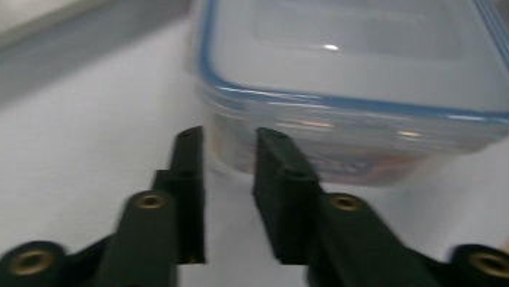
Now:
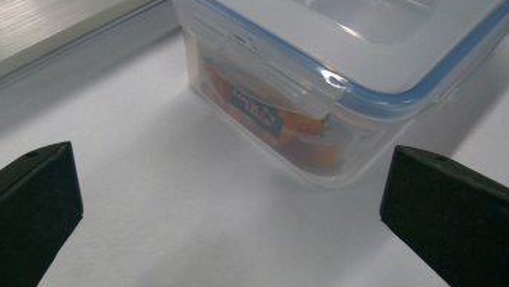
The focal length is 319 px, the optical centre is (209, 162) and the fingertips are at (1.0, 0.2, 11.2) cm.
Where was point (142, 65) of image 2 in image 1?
[151, 43]
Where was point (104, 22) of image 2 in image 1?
out of view
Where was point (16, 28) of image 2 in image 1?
out of view
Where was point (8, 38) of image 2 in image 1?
[20, 6]
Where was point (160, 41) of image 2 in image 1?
[167, 21]
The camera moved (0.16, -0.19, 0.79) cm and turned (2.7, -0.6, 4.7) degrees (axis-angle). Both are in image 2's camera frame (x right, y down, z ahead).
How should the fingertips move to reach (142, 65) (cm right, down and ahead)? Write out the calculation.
In image 1: (151, 43)
Lens distortion: small
Corrected for the turn = (151, 43) rotated by (-2.7, 0.6, -4.7) degrees = (147, 65)
Shift in x = 147 - 142 = 5 px, too small to triangulate
Estimated depth ≈ 21.3 cm
Right of the camera = (x - centre x) · depth / focal length = (142 - 209) · 21.3 / 319 = -4.5 cm
Down from the camera = (y - centre y) · depth / focal length = (65 - 162) · 21.3 / 319 = -6.5 cm
Offset = (right, down, depth) - fingertips = (-4.5, -6.5, 21.3) - (1.0, 0.2, 11.2) = (-5.5, -6.7, 10.1) cm
Would closing now pinch that exact spot? no
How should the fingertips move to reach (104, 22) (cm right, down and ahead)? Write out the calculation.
In image 1: out of view, so can't triangulate
Estimated depth ≈ 22.5 cm
Right of the camera ≈ -7.5 cm
Down from the camera ≈ -10.0 cm
Offset = (right, down, depth) - fingertips = (-7.5, -10.0, 22.5) - (1.0, 0.2, 11.2) = (-8.5, -10.2, 11.3) cm
Would closing now pinch that exact spot? no
